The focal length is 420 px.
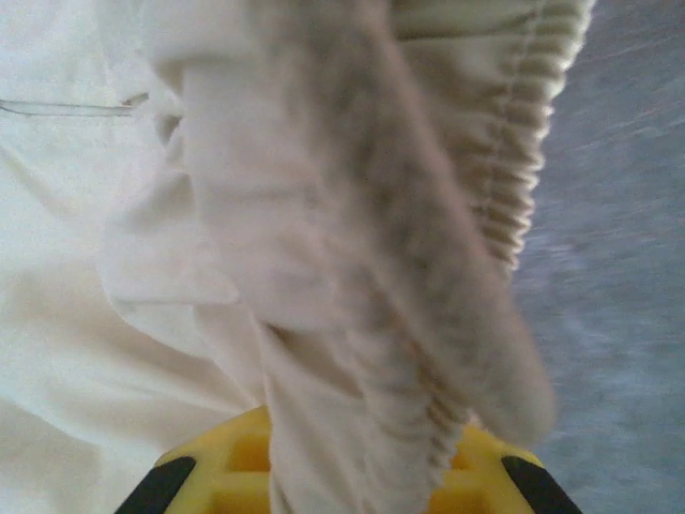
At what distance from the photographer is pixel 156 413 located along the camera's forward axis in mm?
184

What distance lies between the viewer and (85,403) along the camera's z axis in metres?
0.19

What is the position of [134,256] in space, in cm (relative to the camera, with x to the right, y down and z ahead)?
(-7.9, 0.1, 15.4)

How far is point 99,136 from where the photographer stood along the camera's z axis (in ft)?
0.59

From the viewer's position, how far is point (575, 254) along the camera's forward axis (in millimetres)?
220

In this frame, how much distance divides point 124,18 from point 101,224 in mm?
86

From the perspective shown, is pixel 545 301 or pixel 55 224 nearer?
pixel 55 224

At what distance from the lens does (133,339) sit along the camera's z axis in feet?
0.60

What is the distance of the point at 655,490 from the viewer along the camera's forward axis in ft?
0.80

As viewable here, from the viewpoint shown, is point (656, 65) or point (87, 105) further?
point (656, 65)

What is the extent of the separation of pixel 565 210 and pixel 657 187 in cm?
5.4

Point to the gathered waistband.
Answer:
(503, 139)

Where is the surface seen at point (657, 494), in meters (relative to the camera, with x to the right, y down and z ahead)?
(0.183, 0.142, 0.245)

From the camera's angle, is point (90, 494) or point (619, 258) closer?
point (90, 494)

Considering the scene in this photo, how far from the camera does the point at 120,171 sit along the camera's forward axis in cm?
18.1

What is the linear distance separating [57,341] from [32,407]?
0.113 feet

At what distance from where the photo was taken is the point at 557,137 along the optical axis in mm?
211

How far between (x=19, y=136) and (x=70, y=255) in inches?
2.15
